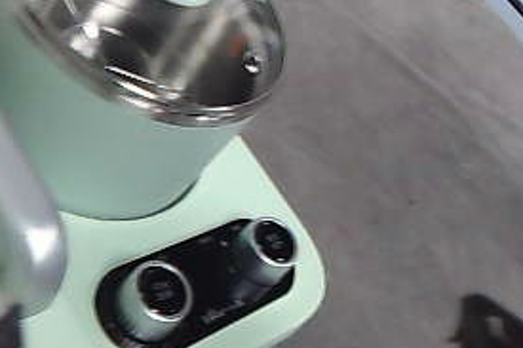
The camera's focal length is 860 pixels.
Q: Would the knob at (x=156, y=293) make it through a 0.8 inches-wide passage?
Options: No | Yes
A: No
